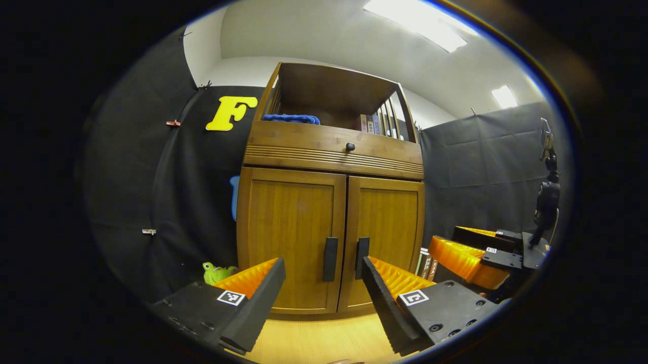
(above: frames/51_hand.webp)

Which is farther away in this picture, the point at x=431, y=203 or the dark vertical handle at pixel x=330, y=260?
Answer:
the point at x=431, y=203
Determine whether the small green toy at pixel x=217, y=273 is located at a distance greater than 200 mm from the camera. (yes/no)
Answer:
yes
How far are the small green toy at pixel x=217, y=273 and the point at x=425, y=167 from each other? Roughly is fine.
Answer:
1547 mm
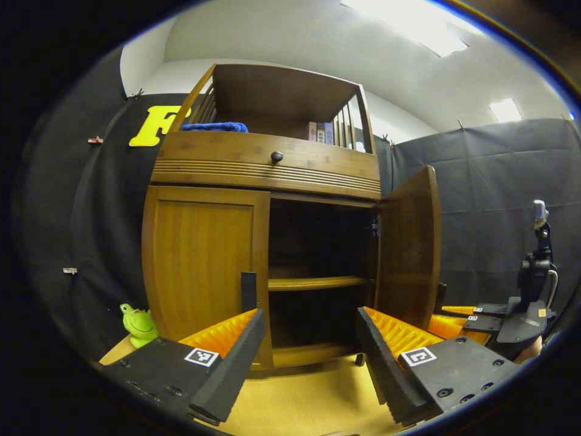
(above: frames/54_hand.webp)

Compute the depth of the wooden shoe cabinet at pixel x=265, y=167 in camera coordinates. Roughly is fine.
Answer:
411 mm
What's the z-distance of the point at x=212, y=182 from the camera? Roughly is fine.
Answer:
380 mm
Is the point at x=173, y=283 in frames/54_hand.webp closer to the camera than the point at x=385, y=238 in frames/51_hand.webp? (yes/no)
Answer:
yes
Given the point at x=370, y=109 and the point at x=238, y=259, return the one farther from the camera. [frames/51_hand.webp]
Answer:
the point at x=370, y=109
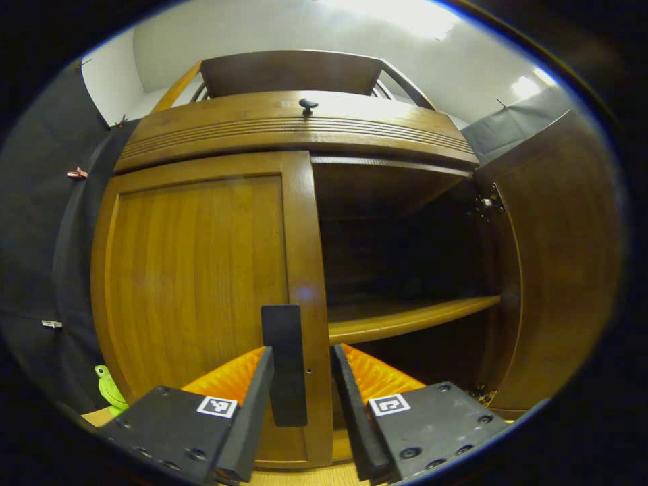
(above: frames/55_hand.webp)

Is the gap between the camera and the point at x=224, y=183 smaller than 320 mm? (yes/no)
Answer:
yes
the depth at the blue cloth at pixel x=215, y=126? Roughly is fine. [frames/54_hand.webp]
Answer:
436 mm
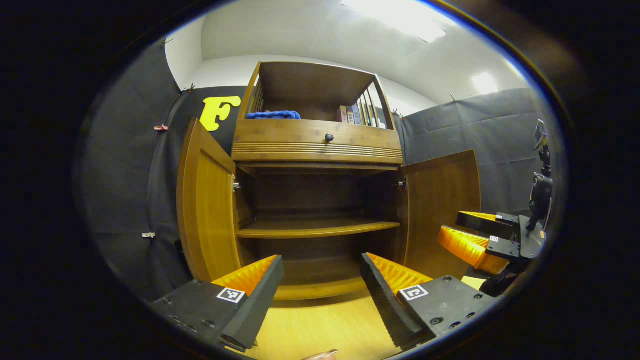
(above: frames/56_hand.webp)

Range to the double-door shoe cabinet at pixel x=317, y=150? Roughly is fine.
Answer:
458 mm
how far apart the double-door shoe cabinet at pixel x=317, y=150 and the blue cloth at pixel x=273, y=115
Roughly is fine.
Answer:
219 mm
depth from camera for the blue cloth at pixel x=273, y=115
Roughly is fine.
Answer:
488 mm
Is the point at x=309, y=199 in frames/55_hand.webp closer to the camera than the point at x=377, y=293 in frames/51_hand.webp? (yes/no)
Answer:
no
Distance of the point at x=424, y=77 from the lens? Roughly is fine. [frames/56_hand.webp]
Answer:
1491 mm
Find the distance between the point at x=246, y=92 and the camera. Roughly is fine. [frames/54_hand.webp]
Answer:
641 mm
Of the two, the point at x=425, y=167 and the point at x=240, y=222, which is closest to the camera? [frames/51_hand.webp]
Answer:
the point at x=240, y=222
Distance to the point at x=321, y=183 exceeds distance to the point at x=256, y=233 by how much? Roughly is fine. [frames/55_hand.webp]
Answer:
107 mm
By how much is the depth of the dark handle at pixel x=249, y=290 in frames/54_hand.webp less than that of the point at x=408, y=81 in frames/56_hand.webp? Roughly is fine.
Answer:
1344 mm
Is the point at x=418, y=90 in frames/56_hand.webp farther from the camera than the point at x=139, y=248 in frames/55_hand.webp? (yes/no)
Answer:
yes
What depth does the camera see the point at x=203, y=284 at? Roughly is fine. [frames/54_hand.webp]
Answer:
357 mm
